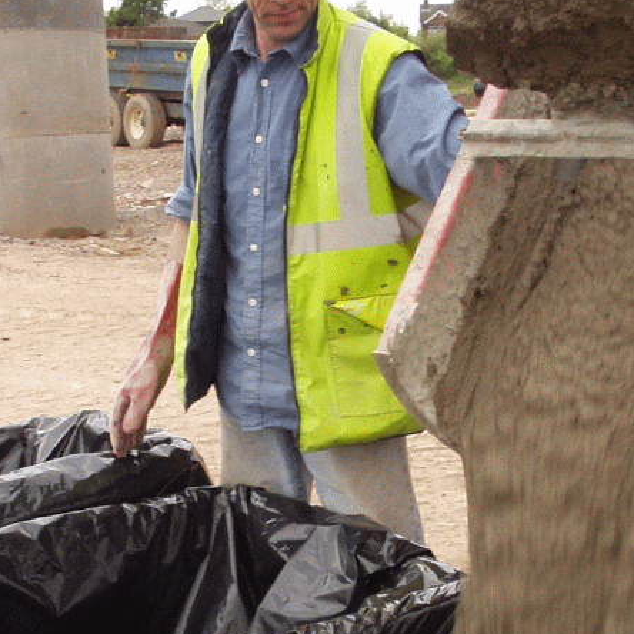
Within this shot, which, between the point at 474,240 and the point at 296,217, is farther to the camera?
the point at 296,217

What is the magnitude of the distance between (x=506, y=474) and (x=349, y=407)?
0.62 m

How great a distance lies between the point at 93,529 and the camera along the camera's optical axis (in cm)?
240

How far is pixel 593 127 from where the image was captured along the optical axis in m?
1.76

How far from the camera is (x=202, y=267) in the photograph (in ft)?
8.22

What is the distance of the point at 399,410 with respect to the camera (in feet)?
8.00

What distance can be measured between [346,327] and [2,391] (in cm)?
326

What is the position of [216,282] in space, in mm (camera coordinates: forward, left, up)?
(2524, 209, 73)

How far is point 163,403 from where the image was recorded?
16.8ft

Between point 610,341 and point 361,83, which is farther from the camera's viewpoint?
point 361,83

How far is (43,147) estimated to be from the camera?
883cm

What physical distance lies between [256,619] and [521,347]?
2.32ft

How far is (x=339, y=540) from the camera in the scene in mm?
2254

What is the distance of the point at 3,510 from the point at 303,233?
820 mm

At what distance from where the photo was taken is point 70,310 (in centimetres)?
689

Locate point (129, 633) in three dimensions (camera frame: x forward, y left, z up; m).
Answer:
(2.48, 0.39, -0.65)

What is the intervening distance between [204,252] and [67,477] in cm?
55

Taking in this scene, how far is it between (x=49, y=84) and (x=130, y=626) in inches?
271

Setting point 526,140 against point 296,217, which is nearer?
point 526,140

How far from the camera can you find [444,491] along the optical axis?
4145mm

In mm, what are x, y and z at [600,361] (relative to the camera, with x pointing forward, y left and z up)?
(1961, -463, -73)
